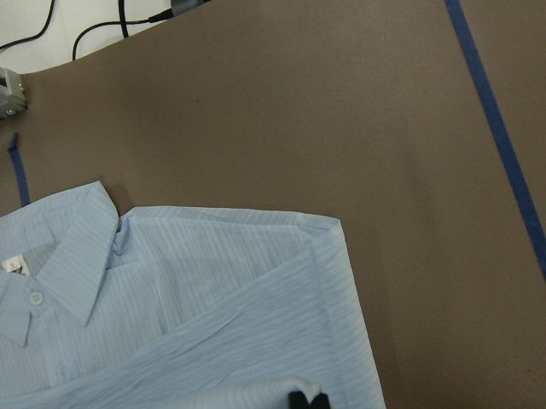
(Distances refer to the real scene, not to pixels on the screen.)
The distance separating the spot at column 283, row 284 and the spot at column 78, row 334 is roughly 18.8cm.
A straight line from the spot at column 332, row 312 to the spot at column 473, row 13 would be 24.7cm long.
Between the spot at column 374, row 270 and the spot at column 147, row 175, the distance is 20.6cm.
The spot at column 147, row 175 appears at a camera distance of 34.2cm.
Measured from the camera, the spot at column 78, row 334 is 34.2cm away.
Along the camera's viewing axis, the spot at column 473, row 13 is 29.6cm out.
